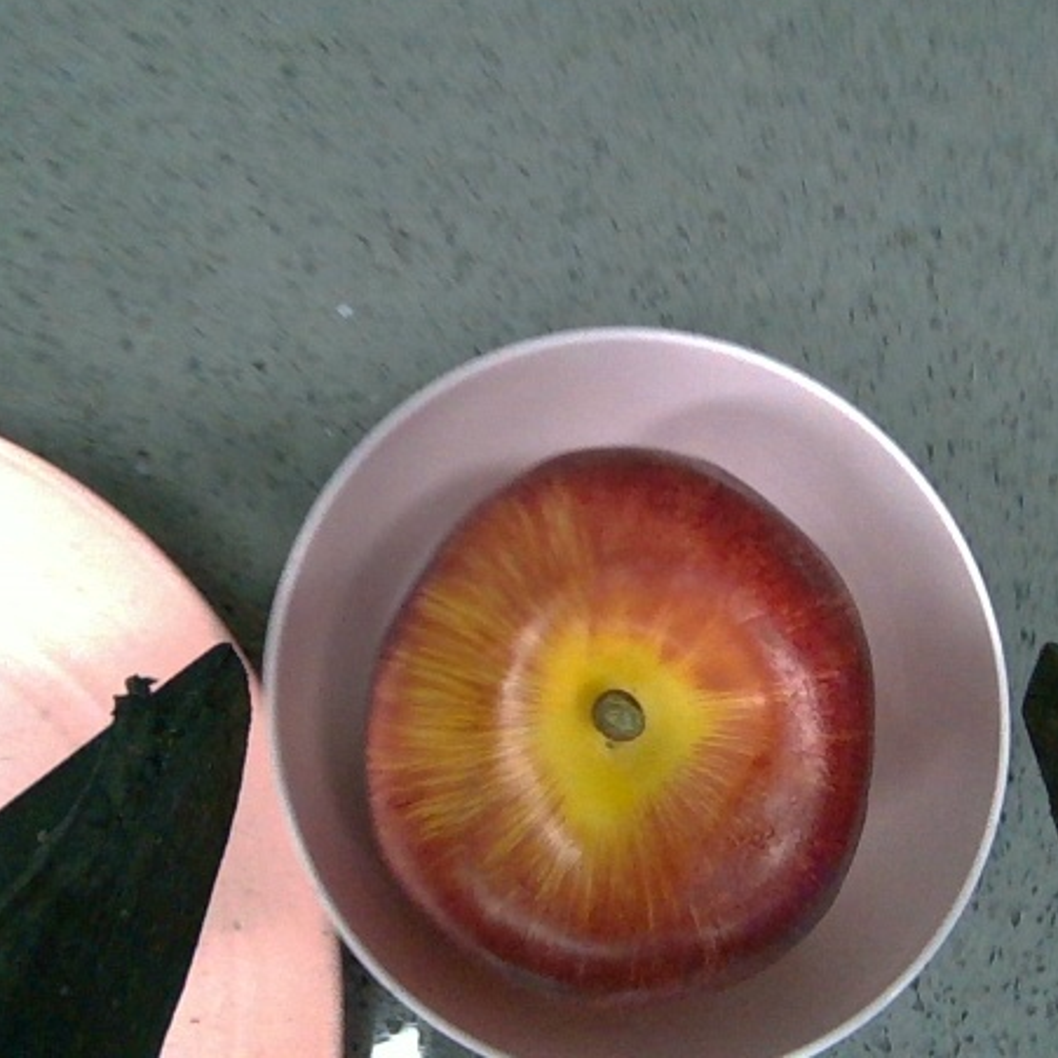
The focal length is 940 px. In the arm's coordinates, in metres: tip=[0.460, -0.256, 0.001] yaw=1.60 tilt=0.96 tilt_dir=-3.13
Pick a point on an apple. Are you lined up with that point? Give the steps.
Apple: pixel (618, 719)
Where the gripper would land, going straight down: (609, 720)
Gap right in the picture: about 0.001 m
Gap up in the picture: about 0.000 m
Picture right, in the arm's axes = (cos(yaw), sin(yaw)) = (cos(1.60), sin(1.60)) = (-0.029, 1.000)
Picture up, in the arm's axes = (-sin(yaw), cos(yaw)) = (-1.000, -0.029)
Move = gap right * picture right + gap up * picture up = 0.001 * (-0.029, 1.000) + 0.000 * (-1.000, -0.029) = (0.000, 0.001) m
Goal = tip + move = (0.460, -0.256) + (0.000, 0.001) = (0.460, -0.255) m
Length of the move = sqrt(0.000^2 + 0.001^2) = 0.001 m
Lined up (within 0.02 m)? 0.001 < 0.02, so yes
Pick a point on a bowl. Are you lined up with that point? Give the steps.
Bowl: pixel (892, 566)
Where the gripper would land, going straight down: (609, 720)
Gap right in the picture: about 0.053 m
Gap up in the picture: about 0.033 m
Picture right, in the arm's axes = (cos(yaw), sin(yaw)) = (cos(1.60), sin(1.60)) = (-0.029, 1.000)
Picture up, in the arm's axes = (-sin(yaw), cos(yaw)) = (-1.000, -0.029)
Move = gap right * picture right + gap up * picture up = 0.053 * (-0.029, 1.000) + 0.033 * (-1.000, -0.029) = (-0.035, 0.052) m
Goal = tip + move = (0.460, -0.256) + (-0.035, 0.052) = (0.425, -0.204) m
Length of the move = sqrt((-0.035)^2 + 0.052^2) = 0.063 m
Lined up (within 0.02 m)? 0.063 >= 0.02, so no
